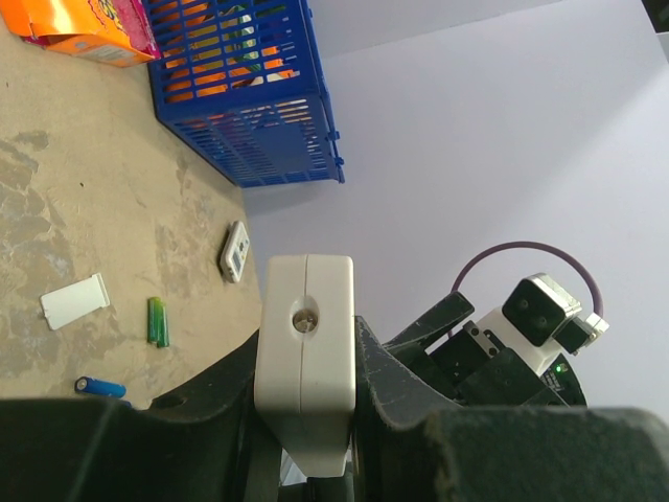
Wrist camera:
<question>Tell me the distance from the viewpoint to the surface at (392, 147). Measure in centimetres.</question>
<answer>The surface at (392, 147) sits about 85.5 cm away.</answer>
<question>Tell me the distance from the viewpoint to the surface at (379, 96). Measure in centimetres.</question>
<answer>The surface at (379, 96) sits about 87.3 cm away.</answer>
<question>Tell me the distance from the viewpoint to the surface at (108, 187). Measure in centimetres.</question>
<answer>The surface at (108, 187) sits about 35.8 cm away.</answer>
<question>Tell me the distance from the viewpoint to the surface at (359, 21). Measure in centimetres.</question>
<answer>The surface at (359, 21) sits about 79.3 cm away.</answer>
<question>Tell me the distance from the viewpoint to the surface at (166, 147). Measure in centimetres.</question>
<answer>The surface at (166, 147) sits about 50.0 cm away.</answer>
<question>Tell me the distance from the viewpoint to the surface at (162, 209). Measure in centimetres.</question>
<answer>The surface at (162, 209) sits about 45.5 cm away.</answer>
